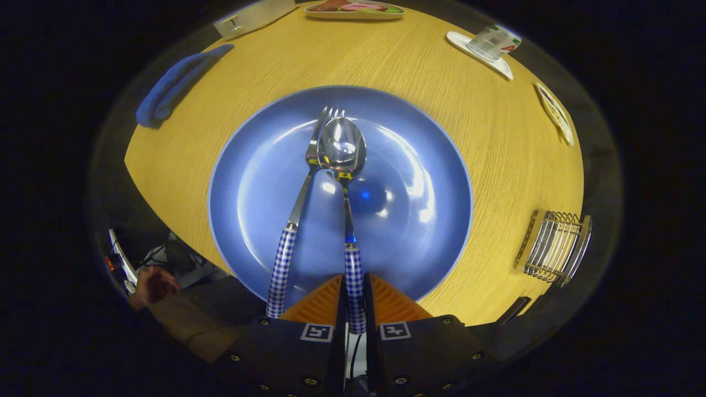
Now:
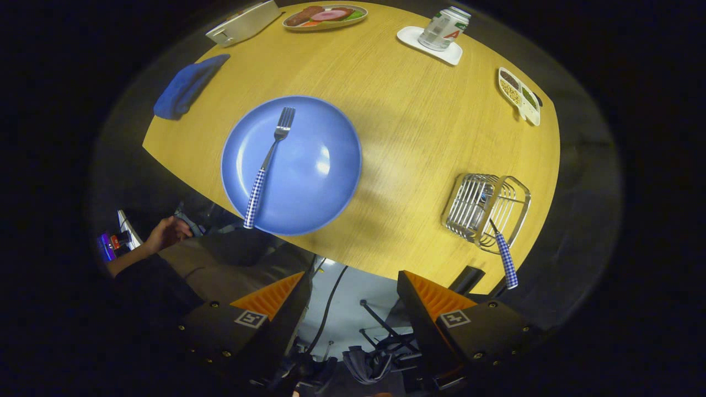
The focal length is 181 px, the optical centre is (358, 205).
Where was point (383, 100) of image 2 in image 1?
[467, 113]
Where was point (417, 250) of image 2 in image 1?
[489, 300]
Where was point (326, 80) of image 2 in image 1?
[387, 75]
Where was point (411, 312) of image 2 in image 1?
on the gripper
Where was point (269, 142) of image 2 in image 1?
[301, 167]
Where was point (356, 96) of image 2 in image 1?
[434, 102]
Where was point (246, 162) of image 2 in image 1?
[258, 201]
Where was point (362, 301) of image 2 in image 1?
hidden
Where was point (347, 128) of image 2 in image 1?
[446, 153]
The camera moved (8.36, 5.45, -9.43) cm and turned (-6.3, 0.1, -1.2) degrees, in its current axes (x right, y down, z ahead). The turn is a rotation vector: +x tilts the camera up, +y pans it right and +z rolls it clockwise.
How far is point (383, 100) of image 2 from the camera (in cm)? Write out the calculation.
Same point in image 1: (467, 113)
Lens distortion: too large to triangulate
Estimated depth ≈ 22.8 cm
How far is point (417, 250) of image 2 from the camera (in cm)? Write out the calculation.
Same point in image 1: (489, 300)
Lens distortion: too large to triangulate
Estimated depth ≈ 28.0 cm
